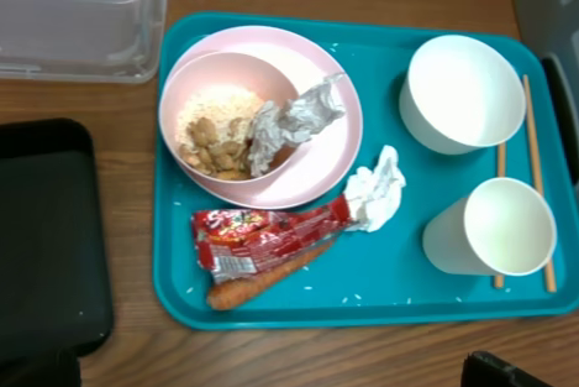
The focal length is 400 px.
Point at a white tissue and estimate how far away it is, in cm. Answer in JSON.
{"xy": [373, 192], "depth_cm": 36.8}
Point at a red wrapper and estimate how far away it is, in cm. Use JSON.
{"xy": [249, 240], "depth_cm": 33.8}
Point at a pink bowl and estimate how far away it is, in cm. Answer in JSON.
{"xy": [219, 68], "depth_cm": 35.2}
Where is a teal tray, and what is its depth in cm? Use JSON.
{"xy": [373, 283], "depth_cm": 36.5}
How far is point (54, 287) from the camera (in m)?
0.321
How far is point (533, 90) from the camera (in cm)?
44.0
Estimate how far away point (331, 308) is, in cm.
35.2
